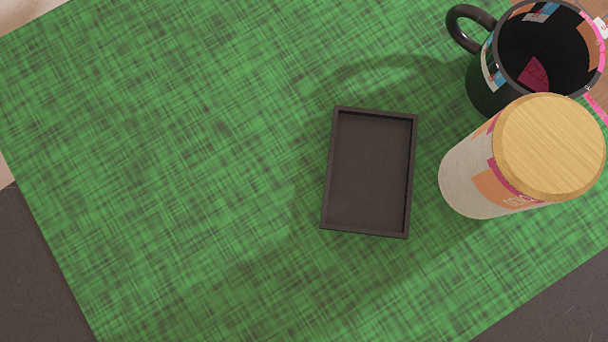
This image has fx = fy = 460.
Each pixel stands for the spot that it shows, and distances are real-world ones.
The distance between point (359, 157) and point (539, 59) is 180 mm.
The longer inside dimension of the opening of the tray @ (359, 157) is 95 mm.
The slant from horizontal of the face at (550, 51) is 87°.
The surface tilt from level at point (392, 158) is 0°.
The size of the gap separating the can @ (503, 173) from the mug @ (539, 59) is 18 mm.
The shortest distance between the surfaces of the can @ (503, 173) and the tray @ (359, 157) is 21 mm.
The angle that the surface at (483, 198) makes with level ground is 90°.
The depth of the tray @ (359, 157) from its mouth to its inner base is 8 mm.
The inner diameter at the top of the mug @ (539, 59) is 74 mm.
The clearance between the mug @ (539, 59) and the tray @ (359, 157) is 50 mm.
